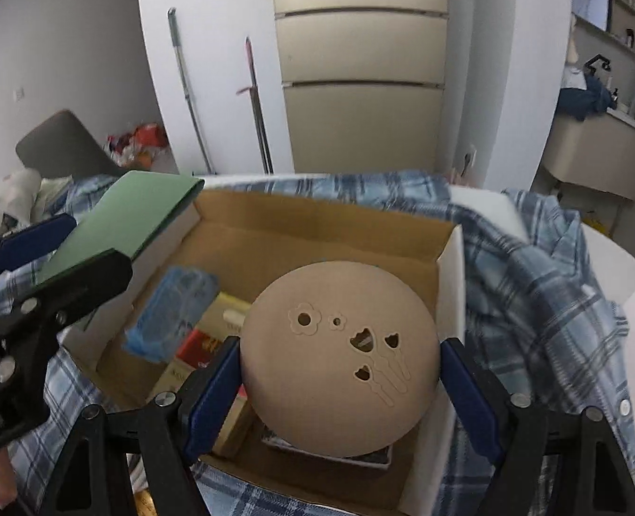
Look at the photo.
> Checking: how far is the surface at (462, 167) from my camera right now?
129.0 cm
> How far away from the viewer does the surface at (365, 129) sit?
90.9 cm
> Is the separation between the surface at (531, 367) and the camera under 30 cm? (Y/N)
Y
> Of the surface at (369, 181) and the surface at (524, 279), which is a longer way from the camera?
the surface at (369, 181)
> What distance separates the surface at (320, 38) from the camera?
70.2 cm
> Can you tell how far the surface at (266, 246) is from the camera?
24.2 cm
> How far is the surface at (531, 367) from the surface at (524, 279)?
5.8 cm
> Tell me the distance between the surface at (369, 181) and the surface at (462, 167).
124.7 cm
